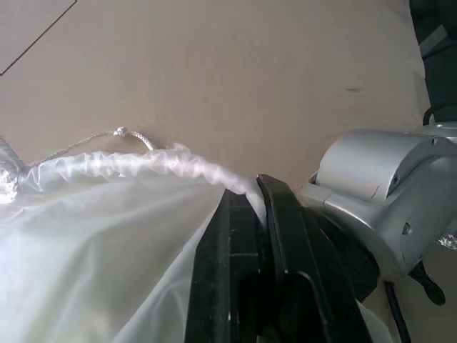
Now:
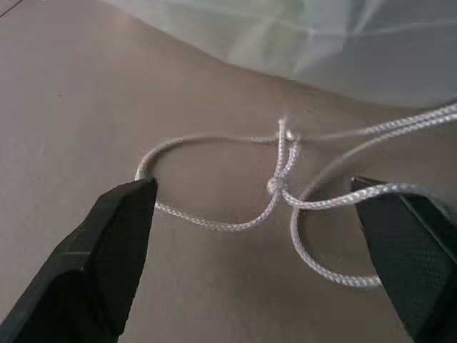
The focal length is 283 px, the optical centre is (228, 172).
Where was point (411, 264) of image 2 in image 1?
on the gripper
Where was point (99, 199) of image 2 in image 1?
on the gripper
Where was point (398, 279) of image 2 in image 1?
on the gripper
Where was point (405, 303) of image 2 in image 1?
on the gripper
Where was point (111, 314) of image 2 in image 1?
on the gripper
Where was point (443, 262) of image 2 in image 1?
on the gripper
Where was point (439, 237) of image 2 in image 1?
on the gripper
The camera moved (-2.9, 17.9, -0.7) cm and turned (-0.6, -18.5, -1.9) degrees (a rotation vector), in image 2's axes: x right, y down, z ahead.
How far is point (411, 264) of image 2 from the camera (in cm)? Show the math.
In image 1: it moves with the camera, so can't triangulate
Depth by eye ≈ 7.0 cm
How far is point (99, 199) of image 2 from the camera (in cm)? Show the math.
In image 1: it moves with the camera, so can't triangulate
Depth by eye ≈ 7.5 cm
